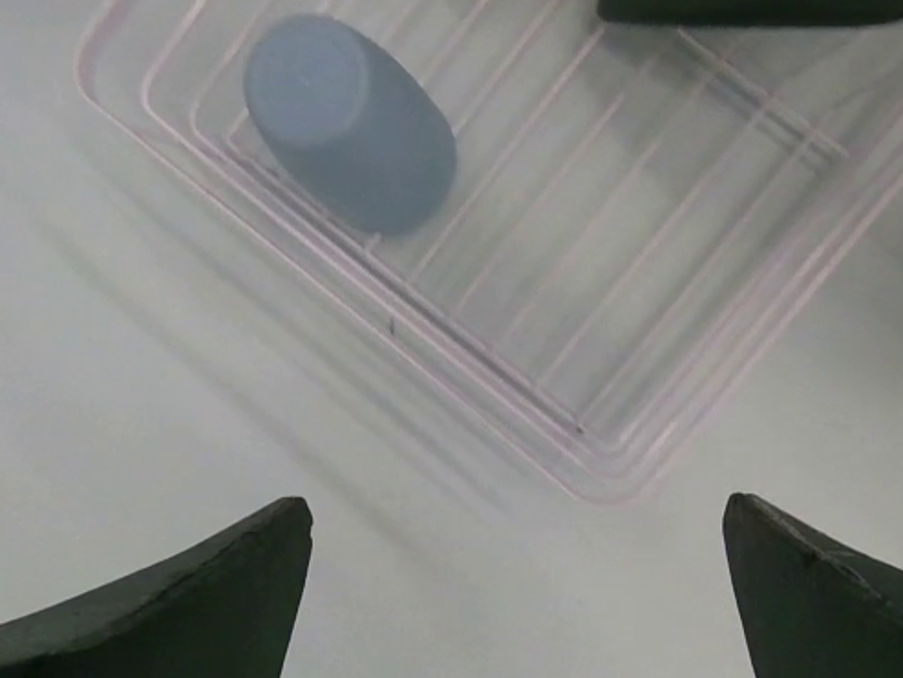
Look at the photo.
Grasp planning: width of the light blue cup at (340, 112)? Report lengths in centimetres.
6.5
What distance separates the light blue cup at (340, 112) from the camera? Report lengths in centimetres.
27.6
